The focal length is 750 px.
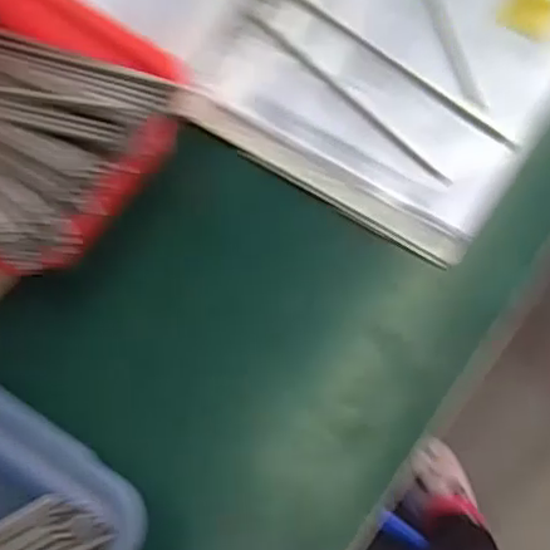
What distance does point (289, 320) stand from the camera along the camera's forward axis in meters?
0.624

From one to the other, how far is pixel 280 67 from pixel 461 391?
292mm

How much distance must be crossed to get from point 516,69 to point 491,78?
1.9 centimetres

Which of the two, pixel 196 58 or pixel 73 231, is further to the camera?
pixel 196 58

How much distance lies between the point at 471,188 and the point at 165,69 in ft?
0.794

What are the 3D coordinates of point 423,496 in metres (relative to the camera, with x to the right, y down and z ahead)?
(0.217, 0.322, 1.055)

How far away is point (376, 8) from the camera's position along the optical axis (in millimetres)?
639

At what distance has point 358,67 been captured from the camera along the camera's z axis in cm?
62.5

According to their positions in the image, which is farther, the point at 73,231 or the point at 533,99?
the point at 533,99

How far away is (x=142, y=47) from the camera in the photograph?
22.57 inches

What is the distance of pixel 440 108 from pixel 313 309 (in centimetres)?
18.5

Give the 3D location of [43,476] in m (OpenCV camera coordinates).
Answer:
(-0.155, 0.135, 0.495)

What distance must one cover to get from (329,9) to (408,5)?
64mm

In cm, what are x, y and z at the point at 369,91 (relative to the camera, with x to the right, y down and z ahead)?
(7.6, -14.2, 61.7)

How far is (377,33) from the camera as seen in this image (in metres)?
0.633

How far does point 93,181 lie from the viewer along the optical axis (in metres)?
0.516

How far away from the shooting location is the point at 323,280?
2.039ft

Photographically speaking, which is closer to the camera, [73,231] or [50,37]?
[73,231]

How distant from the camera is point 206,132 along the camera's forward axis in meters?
0.604

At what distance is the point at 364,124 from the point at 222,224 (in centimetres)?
13.5

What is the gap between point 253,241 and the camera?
615mm
